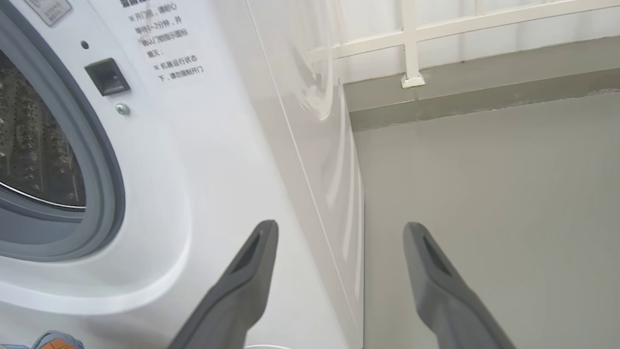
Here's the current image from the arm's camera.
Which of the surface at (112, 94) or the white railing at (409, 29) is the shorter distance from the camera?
the surface at (112, 94)

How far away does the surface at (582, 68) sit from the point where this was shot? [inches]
around 32.9 inches

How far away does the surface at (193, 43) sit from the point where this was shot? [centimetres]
around 17.4 centimetres

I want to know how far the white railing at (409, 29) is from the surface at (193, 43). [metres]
around 0.848 metres

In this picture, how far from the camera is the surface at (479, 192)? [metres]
around 0.666 metres

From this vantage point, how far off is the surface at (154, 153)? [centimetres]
around 24.7 centimetres

